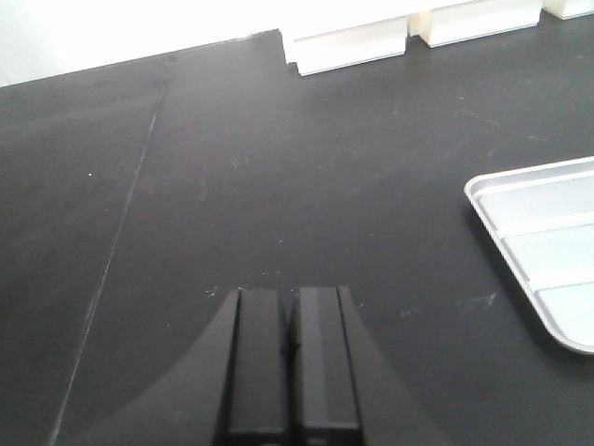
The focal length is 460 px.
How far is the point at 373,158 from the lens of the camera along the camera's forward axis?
39.4 cm

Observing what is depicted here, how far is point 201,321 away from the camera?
291mm

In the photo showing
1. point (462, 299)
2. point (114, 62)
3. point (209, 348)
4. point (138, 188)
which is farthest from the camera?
point (114, 62)

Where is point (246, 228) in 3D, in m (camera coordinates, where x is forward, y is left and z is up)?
(0.353, 0.039, -0.004)

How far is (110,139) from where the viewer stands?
51.5 cm

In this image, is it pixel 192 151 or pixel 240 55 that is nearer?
pixel 192 151

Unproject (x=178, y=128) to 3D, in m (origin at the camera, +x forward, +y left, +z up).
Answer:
(0.505, 0.131, 0.105)

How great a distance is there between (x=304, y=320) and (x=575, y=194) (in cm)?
28.5

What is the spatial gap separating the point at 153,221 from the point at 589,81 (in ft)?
1.36

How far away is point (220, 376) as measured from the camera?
0.08m

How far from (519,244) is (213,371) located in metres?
0.26

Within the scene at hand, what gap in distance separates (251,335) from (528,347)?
0.20 m

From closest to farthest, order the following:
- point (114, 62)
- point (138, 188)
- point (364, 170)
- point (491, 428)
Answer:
point (491, 428)
point (364, 170)
point (138, 188)
point (114, 62)

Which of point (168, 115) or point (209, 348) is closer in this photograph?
point (209, 348)

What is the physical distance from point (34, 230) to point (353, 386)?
40.0 cm

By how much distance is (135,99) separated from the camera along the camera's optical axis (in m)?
0.59

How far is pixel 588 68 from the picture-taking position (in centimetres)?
44.8

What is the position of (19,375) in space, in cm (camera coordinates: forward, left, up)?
(28.4, 16.9, -9.3)

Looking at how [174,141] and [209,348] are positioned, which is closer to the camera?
[209,348]

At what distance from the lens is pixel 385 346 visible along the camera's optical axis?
25.5 cm

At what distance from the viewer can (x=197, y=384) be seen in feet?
0.25

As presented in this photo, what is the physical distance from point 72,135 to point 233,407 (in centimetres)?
54.3

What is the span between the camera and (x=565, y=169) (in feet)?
1.08
